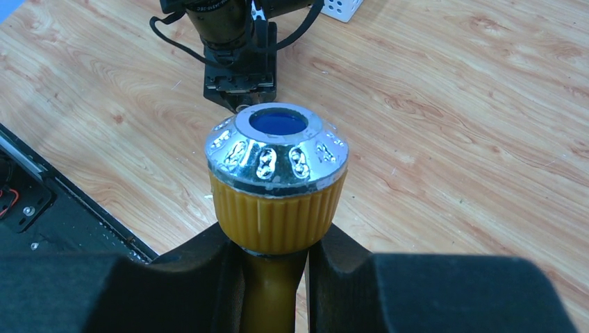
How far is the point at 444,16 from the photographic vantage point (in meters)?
0.467

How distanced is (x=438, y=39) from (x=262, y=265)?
489mm

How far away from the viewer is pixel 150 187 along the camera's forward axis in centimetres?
42.9

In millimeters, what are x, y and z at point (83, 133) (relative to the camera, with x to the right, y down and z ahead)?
(-330, -49, 468)

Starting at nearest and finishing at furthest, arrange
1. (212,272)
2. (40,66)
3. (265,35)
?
(212,272)
(265,35)
(40,66)

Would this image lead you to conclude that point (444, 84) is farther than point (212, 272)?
Yes

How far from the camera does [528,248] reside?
0.358 metres

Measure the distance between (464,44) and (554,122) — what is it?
0.164m

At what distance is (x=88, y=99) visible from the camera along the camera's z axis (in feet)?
1.596

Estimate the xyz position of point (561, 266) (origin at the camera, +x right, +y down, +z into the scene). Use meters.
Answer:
(0.318, 0.120, 0.349)

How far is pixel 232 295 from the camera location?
86mm

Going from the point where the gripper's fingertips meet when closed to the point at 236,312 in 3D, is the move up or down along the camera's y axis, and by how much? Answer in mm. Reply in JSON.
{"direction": "down", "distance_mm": 27}

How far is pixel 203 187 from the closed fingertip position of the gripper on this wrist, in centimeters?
29.8

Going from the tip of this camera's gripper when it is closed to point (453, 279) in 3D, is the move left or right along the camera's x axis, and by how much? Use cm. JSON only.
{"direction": "right", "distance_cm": 2.4}

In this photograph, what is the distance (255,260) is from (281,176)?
0.035 meters

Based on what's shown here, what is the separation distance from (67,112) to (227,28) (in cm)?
37.1

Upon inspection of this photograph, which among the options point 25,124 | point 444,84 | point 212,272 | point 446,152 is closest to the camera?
point 212,272

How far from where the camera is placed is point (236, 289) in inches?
3.62

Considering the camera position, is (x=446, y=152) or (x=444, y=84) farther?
(x=444, y=84)

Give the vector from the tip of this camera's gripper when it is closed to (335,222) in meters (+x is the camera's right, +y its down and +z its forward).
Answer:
(0.063, 0.056, 0.241)

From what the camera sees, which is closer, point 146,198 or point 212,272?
point 212,272

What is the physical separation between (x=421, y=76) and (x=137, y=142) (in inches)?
17.22

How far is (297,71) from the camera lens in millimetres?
463

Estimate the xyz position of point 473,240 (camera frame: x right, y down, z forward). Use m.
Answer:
(0.225, 0.094, 0.367)

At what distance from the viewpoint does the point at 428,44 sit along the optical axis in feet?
1.493

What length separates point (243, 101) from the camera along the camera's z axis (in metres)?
0.401

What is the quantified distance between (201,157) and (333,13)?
307 millimetres
